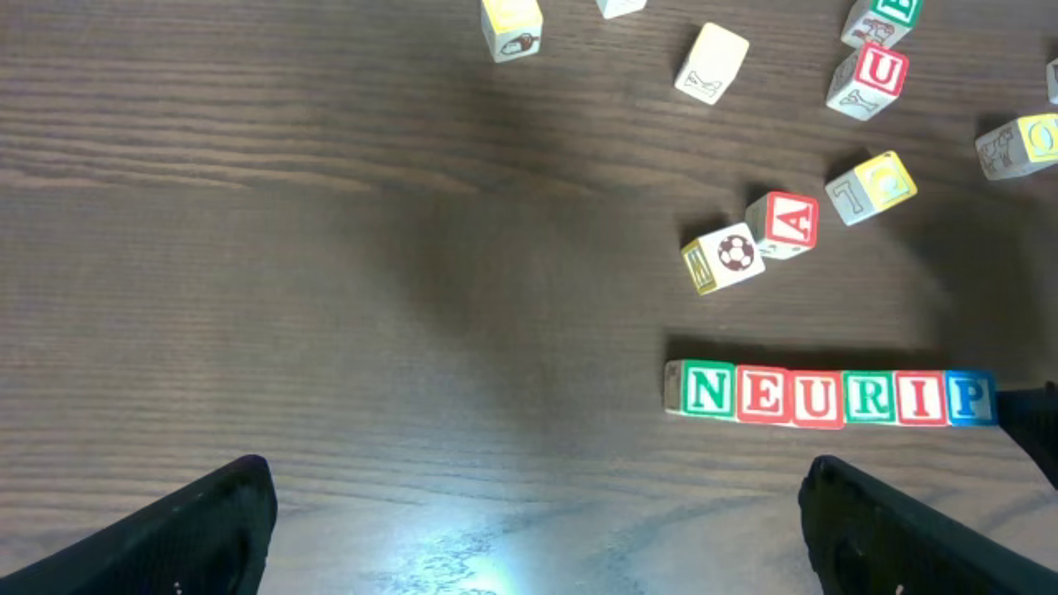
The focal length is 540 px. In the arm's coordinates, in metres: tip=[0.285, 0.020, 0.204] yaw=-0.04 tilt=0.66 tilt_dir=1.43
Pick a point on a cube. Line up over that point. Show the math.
Cube: at (706, 75)
Spot straight below the gripper: (499, 431)
Gap right in the picture ≈ 0.120 m
Gap up in the picture ≈ 0.213 m
Picture right, in the arm's axes = (cos(yaw), sin(yaw)) = (cos(-0.04), sin(-0.04)) = (0.999, -0.040)
Picture up, in the arm's axes = (-sin(yaw), cos(yaw)) = (0.040, 0.999)
Move = gap right × picture right + gap up × picture up = 0.120 × (0.999, -0.040) + 0.213 × (0.040, 0.999) = (0.128, 0.208) m
New position = tip + move = (0.285, 0.020) + (0.128, 0.208) = (0.413, 0.228) m
Distance to move = √(0.128² + 0.208²) = 0.244 m
Lined up already (within 0.02 m)? 0.244 ≥ 0.02, so no
